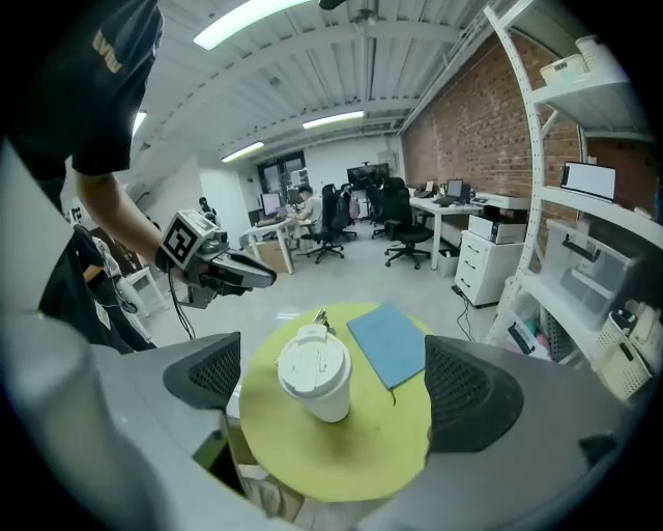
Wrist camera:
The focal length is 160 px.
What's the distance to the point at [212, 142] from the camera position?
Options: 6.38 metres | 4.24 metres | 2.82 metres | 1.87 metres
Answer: 2.82 metres
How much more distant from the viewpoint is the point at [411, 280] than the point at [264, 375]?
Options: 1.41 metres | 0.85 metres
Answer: 1.41 metres
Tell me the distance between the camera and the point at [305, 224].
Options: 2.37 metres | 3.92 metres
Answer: 2.37 metres
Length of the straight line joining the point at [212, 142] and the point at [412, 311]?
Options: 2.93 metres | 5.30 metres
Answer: 5.30 metres
